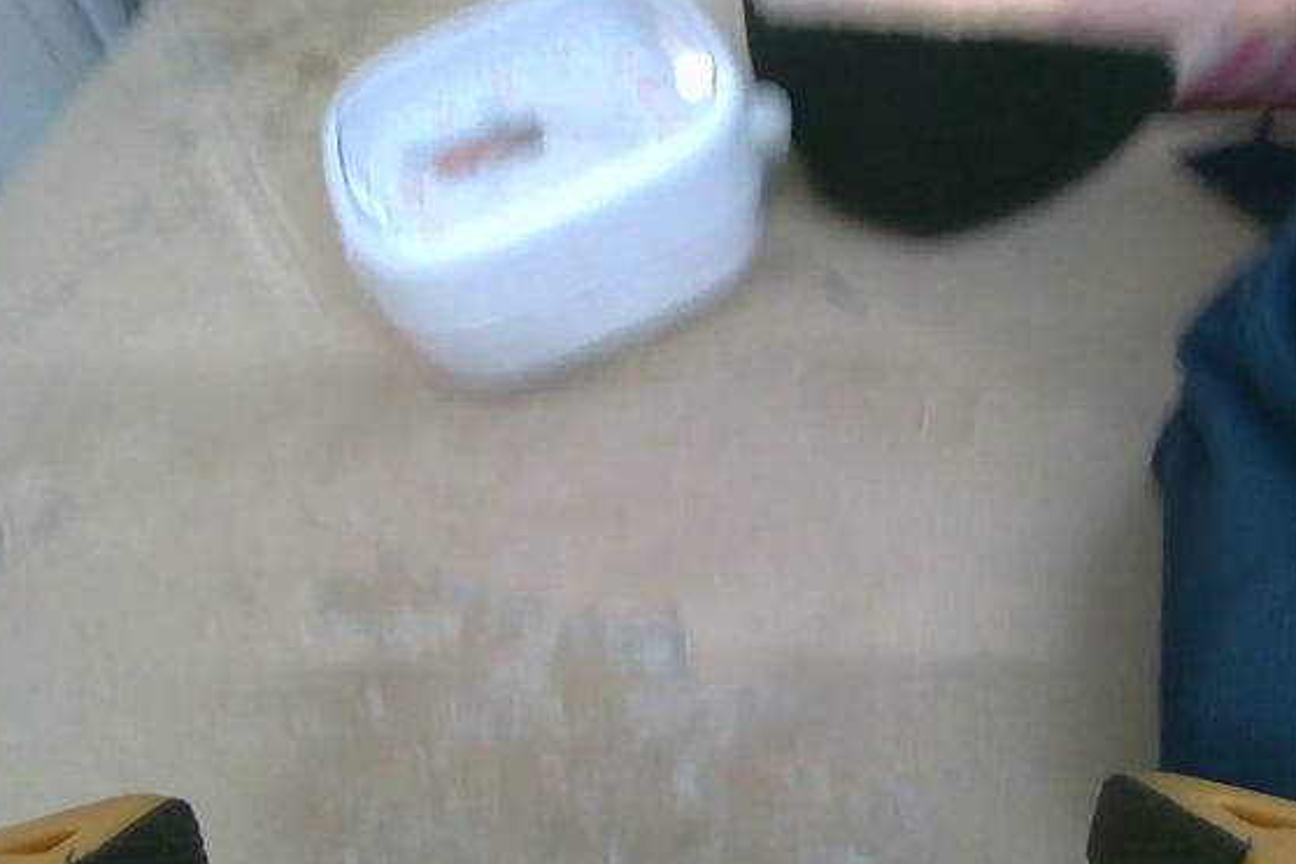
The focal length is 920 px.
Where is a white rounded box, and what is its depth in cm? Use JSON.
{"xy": [536, 168], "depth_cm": 19.1}
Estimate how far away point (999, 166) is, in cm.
19.3
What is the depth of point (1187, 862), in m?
0.078
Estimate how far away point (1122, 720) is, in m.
0.144
